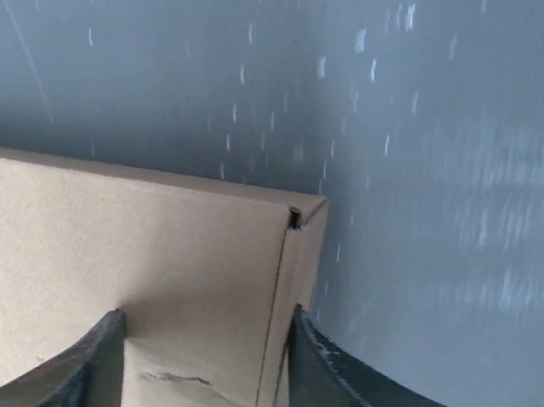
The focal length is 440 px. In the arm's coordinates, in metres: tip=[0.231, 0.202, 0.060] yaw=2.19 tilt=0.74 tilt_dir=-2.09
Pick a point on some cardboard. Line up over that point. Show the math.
Cardboard: pixel (3, 251)
Spot straight below the gripper: (210, 319)
Error right in the image ~ -0.077 m
Error up in the image ~ 0.021 m
Image right, in the arm's axes = (cos(yaw), sin(yaw)) = (cos(2.19), sin(2.19)) = (-0.580, 0.814)
Image up, in the arm's axes = (-sin(yaw), cos(yaw)) = (-0.814, -0.580)
Move = error right * image right + error up * image up = -0.077 * (-0.580, 0.814) + 0.021 * (-0.814, -0.580) = (0.028, -0.075) m
New position = tip + move = (0.231, 0.202) + (0.028, -0.075) = (0.259, 0.127) m
Distance to move = sqrt(0.028**2 + (-0.075)**2) = 0.080 m
Lined up to begin with (within 0.02 m)? 0.080 >= 0.02, so no
